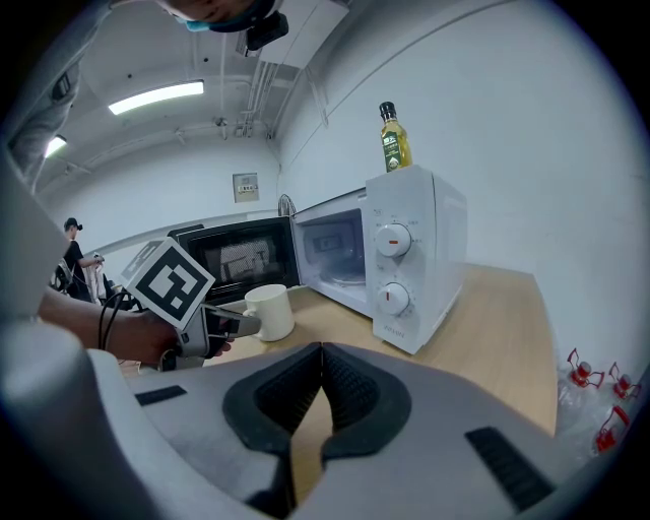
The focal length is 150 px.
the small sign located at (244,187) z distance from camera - 246.1 cm
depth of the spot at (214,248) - 39.4 cm
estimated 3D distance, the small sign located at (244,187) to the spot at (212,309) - 306.5 cm
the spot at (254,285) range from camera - 45.8 cm
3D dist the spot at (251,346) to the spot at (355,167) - 134.3 cm
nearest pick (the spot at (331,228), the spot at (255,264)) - The spot at (255,264)
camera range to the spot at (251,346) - 25.9 cm
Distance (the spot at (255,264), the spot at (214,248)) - 13.3 cm
